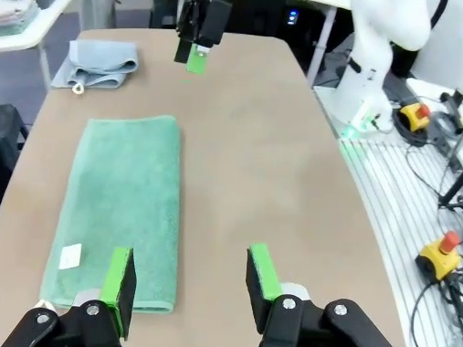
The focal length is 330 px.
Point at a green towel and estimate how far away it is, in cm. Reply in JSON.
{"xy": [121, 200], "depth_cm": 49.0}
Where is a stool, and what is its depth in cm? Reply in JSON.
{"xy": [2, 120], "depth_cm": 128.5}
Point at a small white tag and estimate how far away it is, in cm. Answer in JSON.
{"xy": [70, 252], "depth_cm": 42.3}
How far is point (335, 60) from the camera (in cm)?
276.4
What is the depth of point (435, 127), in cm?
88.3
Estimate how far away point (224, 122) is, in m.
0.628
